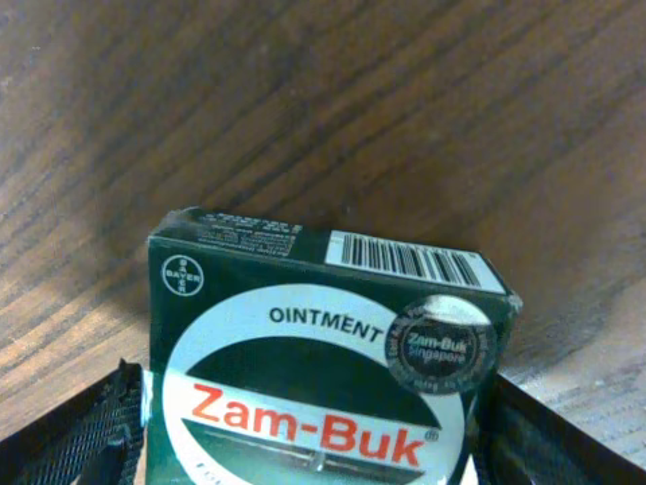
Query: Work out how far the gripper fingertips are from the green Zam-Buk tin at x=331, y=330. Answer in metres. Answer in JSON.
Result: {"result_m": 0.03}
